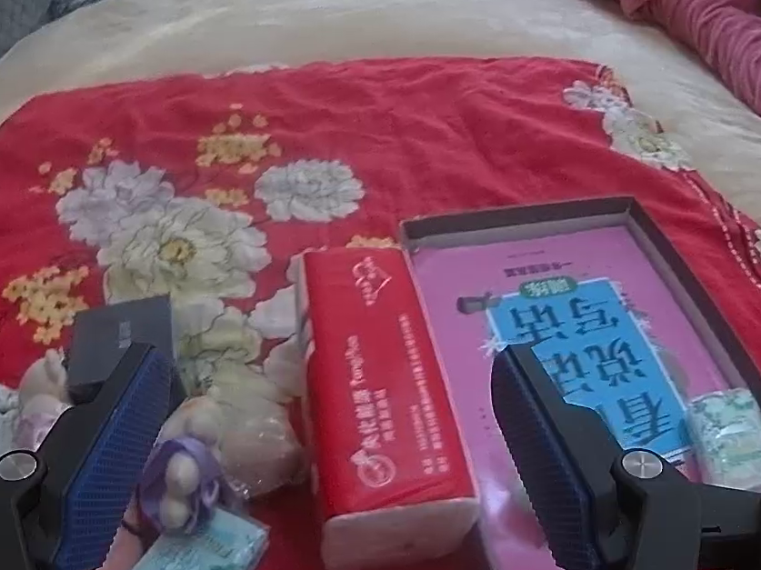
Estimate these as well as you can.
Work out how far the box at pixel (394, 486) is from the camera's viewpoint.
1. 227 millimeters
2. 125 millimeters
1

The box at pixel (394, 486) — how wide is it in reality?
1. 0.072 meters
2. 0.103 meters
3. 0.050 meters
1

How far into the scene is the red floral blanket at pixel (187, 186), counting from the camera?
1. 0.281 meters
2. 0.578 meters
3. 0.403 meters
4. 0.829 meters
2

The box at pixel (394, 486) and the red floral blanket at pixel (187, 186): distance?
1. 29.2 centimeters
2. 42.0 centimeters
2

